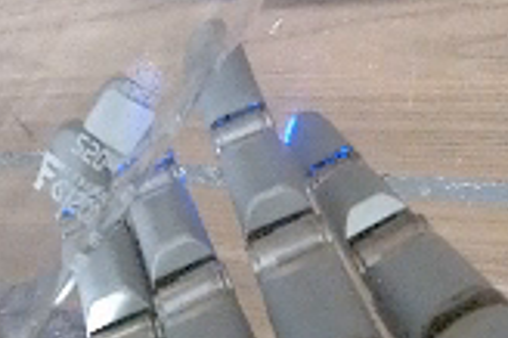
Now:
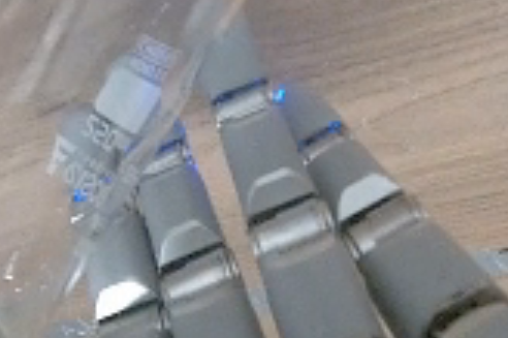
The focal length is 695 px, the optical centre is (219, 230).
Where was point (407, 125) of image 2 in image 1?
out of view
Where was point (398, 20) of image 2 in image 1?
out of view
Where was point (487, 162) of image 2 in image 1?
out of view
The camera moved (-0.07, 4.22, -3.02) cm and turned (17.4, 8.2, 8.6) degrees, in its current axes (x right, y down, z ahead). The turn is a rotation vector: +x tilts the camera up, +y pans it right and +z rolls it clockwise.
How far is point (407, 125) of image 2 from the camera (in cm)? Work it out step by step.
In image 1: out of view, so can't triangulate
Depth by eye ~ 27.9 cm
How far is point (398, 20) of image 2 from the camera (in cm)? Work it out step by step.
In image 1: out of view, so can't triangulate
Depth by eye ~ 24.7 cm
